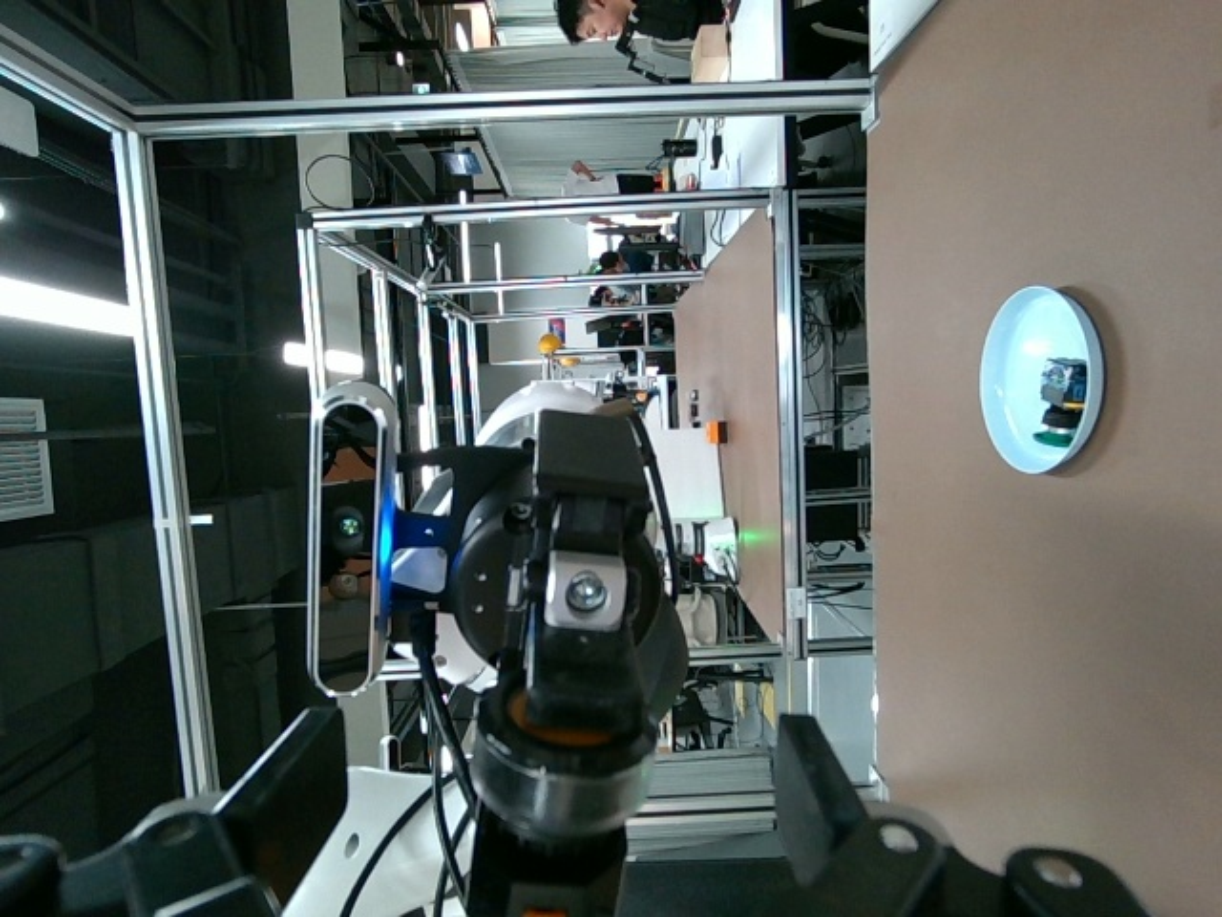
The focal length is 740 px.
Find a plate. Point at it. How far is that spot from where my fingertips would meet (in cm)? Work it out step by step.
Where the fingertips would meet: pixel (567, 730), depth ≈ 16.4 cm
Plate: pixel (1041, 325), depth ≈ 72.4 cm
Forward = object depth − fingertip depth = 72.4 − 16.4 = 56.0 cm
Right of the fingertips ≈ 43.1 cm
Down from the fingertips ≈ -19.4 cm
Distance = √(forward² + right² + down²) = √(56.0² + 43.1² + (-19.4)²) = 73.3 cm
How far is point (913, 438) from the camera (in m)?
1.063
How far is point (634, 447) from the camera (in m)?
0.191
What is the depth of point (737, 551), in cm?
249.8
